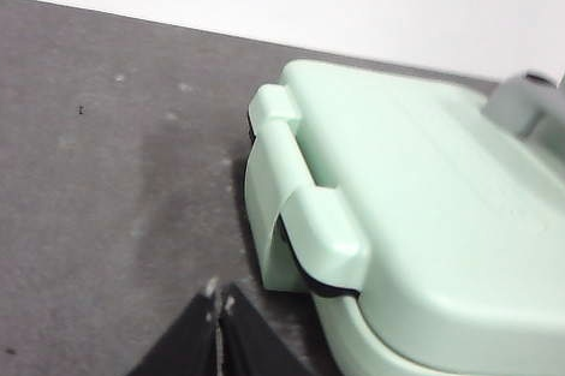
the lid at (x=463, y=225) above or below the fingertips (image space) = above
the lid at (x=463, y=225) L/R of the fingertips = right
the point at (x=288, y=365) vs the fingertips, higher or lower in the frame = lower
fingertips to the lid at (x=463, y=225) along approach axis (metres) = 0.123
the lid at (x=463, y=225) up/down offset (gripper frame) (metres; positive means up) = -0.040
